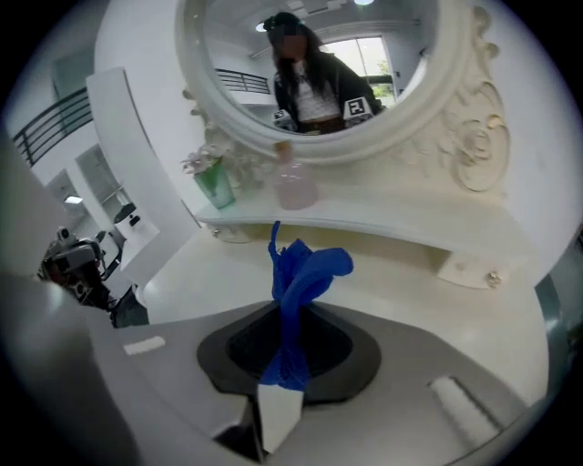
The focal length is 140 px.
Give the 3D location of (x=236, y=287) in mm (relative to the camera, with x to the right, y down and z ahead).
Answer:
(-109, 109, 248)

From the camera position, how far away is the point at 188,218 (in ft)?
2.753

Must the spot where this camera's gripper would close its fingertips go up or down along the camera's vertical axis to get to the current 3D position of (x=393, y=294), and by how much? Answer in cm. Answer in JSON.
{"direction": "down", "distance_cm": 4.0}

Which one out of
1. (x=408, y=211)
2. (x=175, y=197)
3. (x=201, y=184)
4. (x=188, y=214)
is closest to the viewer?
(x=408, y=211)

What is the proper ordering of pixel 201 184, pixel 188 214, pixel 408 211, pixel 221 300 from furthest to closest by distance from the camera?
pixel 188 214 > pixel 201 184 > pixel 221 300 > pixel 408 211

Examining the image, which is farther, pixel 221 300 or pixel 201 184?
pixel 201 184

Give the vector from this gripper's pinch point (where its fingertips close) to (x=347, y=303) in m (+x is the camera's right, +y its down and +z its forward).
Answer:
(0.088, 0.052, 0.071)

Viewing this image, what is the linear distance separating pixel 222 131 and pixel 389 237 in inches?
14.95

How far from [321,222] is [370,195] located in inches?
4.20

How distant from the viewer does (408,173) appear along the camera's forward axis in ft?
0.584

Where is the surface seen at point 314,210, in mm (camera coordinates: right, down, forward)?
(36, -33, 212)

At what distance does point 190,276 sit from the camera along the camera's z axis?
300mm

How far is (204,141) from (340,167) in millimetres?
362

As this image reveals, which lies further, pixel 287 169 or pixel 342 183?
pixel 342 183

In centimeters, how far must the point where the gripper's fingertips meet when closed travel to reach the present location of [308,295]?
2.4

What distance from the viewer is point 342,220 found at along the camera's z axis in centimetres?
17.9

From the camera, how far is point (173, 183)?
70.0cm

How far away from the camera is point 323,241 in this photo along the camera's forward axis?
0.280m

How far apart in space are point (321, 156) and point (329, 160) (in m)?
0.017

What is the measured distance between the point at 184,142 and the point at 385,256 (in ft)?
2.440

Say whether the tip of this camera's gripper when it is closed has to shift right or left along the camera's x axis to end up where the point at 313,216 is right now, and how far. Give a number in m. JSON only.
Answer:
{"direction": "right", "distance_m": 0.040}

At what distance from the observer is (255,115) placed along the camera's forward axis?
0.231 meters

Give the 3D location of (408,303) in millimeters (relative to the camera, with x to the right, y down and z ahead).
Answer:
(167, 103, 147)

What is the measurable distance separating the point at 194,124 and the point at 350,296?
627 mm

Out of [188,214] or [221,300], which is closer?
[221,300]

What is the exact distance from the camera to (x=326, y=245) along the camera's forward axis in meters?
0.271

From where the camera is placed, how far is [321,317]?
78 mm
